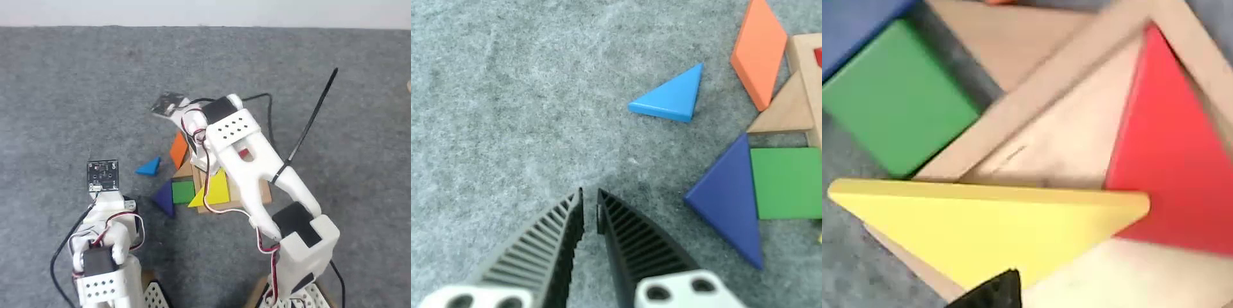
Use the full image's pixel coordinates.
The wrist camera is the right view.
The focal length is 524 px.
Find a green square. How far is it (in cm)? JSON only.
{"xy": [899, 96], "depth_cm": 16.5}
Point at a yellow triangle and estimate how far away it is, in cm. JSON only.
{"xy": [990, 222], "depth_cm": 17.4}
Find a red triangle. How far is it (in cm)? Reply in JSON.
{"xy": [1182, 160], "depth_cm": 17.6}
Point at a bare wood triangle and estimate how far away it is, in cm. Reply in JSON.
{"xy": [998, 38], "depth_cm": 16.4}
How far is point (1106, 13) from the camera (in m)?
0.155
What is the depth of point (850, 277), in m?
0.199
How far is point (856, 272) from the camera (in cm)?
19.8
